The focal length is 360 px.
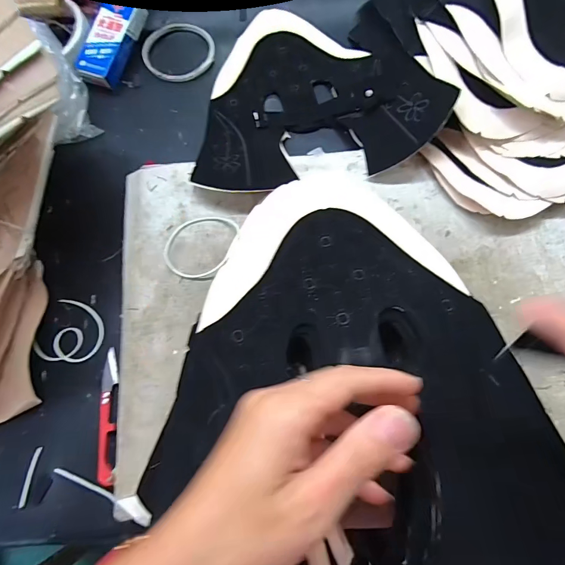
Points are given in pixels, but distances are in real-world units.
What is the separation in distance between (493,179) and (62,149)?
16.64 inches

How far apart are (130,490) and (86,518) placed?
2.56 inches

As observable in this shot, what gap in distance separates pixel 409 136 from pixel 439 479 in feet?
0.90

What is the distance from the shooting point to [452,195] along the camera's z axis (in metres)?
0.33

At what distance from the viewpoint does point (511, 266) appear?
1.031ft

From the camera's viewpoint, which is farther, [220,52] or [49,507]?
[220,52]

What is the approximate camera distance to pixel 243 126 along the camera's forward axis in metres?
0.39

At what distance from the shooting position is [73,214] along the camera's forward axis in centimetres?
37.5

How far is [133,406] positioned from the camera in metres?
0.27

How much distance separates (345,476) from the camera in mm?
145

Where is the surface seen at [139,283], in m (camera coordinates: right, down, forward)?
(-0.120, 0.001, 0.304)

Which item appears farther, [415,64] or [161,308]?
[415,64]

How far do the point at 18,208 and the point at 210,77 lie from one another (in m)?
0.25

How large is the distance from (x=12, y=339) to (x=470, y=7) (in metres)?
0.49

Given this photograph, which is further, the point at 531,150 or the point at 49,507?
the point at 531,150

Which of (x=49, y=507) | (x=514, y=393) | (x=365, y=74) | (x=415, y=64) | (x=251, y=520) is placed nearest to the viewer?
(x=251, y=520)

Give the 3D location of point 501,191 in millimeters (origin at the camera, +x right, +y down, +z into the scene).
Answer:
(193, -80, 319)

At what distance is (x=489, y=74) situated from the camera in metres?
0.32

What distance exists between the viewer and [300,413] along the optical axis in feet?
0.52

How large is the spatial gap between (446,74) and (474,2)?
0.07m

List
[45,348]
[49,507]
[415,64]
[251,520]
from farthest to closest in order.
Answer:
[415,64], [45,348], [49,507], [251,520]

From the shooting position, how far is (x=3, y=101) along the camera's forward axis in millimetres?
243

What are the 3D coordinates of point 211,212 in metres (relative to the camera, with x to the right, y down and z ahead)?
(-0.065, -0.064, 0.332)
